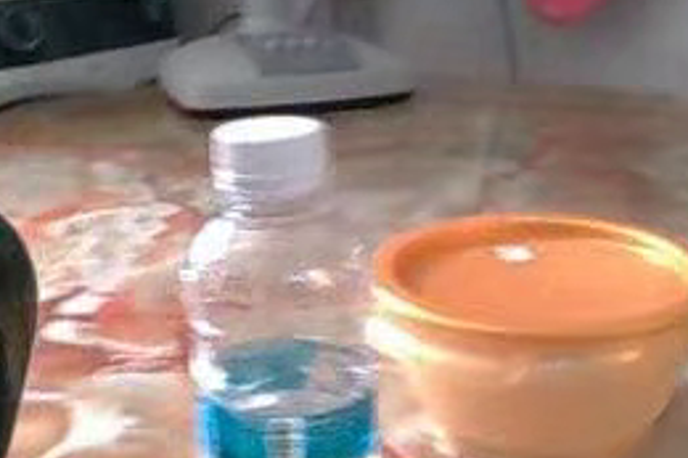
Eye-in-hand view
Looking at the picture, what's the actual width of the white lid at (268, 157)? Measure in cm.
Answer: 3.4
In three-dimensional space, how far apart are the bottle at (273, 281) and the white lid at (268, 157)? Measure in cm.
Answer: 3.5
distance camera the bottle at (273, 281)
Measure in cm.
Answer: 29.6
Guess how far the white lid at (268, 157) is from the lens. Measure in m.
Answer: 0.300
